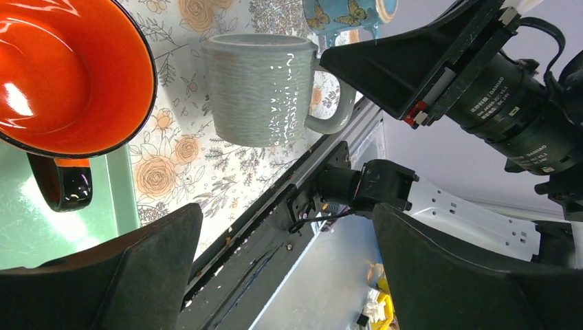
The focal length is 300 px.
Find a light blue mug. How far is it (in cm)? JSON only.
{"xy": [335, 16], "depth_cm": 41.7}
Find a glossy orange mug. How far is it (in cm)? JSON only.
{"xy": [78, 70], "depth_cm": 21.0}
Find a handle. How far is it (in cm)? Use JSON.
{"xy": [61, 174], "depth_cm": 15.5}
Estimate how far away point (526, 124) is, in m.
0.217
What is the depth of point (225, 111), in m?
0.240
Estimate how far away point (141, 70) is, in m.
0.178
